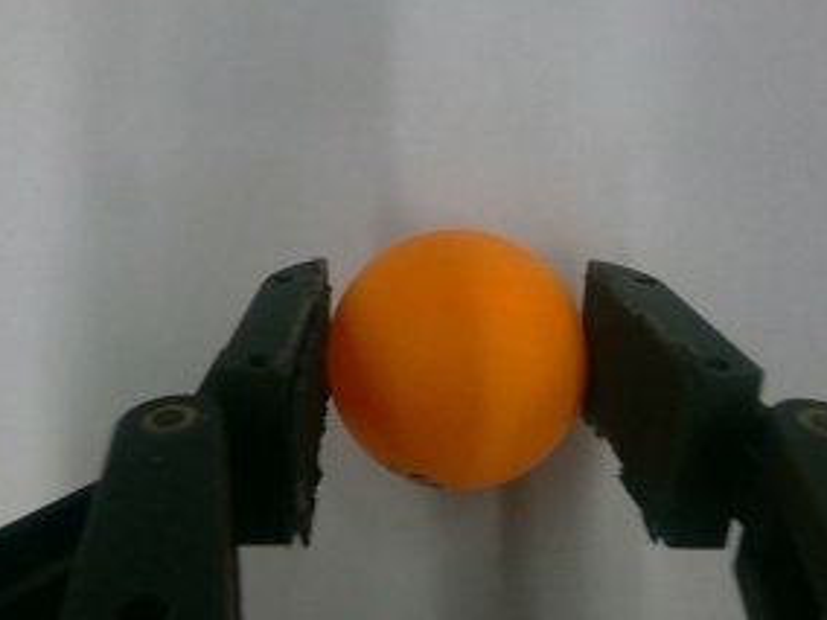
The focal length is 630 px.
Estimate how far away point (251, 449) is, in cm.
6.9
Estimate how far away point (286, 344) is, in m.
0.074
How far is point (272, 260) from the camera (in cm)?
12.8
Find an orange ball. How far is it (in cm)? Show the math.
Location: (455, 359)
Edges: (455, 231), (455, 490)
Size in pixels = 490 - 231 = 259 px
Physical size ≈ 3.5 cm
Distance = focal length × physical size / size in pixels = 630 × 3.5 / 259 = 8.5 cm
